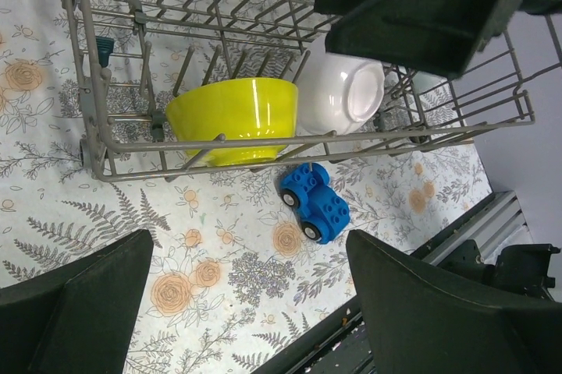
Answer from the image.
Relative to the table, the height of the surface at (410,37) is 9 in.
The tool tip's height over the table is 8 in.
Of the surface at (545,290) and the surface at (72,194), the surface at (72,194) is lower.
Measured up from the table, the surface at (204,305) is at 0 in.
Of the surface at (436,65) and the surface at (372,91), the surface at (372,91) is lower.
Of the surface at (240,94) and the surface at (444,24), the surface at (444,24) is higher.
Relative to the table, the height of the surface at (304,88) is 4 in.
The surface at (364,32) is 9 in above the table.
